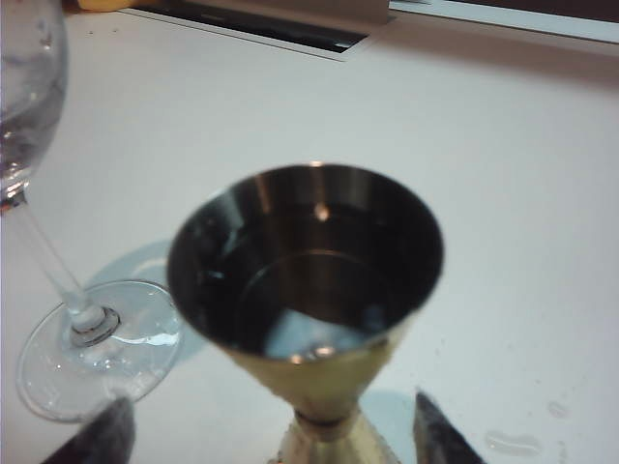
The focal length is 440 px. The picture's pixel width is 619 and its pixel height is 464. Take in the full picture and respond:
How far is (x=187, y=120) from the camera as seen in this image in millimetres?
358

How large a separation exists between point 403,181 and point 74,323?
196 millimetres

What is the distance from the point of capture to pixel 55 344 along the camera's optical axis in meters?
0.200

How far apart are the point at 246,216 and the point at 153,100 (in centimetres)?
35.2

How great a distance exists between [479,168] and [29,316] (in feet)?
0.881

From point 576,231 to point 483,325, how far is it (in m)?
0.087

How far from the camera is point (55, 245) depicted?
0.255 metres

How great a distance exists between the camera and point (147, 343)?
0.648ft

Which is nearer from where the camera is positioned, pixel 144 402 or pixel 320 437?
pixel 320 437

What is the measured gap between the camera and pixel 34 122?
0.113m

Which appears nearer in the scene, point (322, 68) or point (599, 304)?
point (599, 304)

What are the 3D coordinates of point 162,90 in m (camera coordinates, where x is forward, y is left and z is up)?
(0.403, 0.139, 0.128)

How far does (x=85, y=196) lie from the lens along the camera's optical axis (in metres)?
0.289

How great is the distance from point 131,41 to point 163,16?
81 millimetres

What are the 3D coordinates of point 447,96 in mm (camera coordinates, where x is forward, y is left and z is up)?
(360, -108, 110)

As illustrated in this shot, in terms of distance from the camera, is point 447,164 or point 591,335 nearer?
point 591,335

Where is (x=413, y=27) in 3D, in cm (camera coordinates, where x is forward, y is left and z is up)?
(47.9, -10.7, 22.0)

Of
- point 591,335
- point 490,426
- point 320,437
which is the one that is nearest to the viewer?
point 320,437

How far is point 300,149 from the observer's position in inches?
12.41

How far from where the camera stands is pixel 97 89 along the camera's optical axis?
0.414 meters

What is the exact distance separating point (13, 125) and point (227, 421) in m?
0.126

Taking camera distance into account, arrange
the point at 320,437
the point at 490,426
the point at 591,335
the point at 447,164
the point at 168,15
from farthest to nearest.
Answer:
the point at 168,15
the point at 447,164
the point at 591,335
the point at 490,426
the point at 320,437

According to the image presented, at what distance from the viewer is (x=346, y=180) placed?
0.080m
